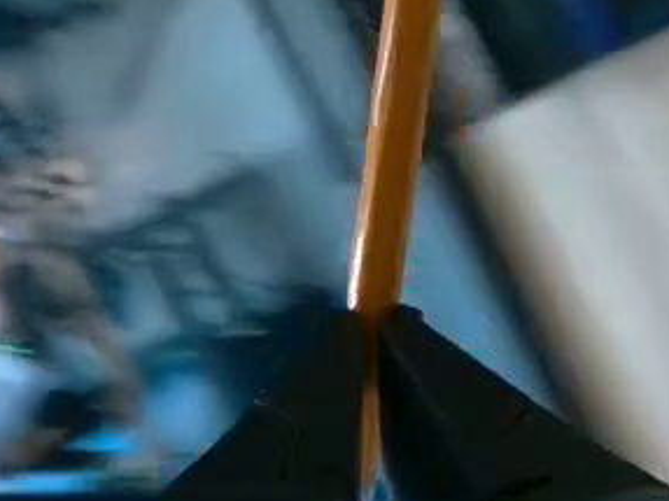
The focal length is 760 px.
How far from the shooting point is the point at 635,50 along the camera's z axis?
0.282 metres

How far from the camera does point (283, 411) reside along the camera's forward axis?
74 millimetres

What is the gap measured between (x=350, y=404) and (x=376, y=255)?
1.10 inches

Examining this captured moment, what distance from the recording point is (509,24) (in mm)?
327

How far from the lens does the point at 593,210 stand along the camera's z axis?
33.9 cm

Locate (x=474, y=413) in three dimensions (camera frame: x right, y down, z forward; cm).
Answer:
(1.3, 1.6, 7.4)

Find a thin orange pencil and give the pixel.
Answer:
[397,47]

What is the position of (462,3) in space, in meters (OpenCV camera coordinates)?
(0.059, -0.114, 0.344)

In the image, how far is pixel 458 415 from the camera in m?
0.074

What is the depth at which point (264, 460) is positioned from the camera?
2.55 inches

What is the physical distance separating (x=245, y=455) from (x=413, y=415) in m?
0.024

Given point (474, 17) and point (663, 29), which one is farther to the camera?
point (474, 17)

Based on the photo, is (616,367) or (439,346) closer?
(439,346)

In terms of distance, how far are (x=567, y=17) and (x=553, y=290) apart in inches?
5.67

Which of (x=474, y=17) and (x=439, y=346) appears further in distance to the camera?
(x=474, y=17)

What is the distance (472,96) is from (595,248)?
93 millimetres

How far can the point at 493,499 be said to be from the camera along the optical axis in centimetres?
6.2

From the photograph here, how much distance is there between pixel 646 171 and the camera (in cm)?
30.5
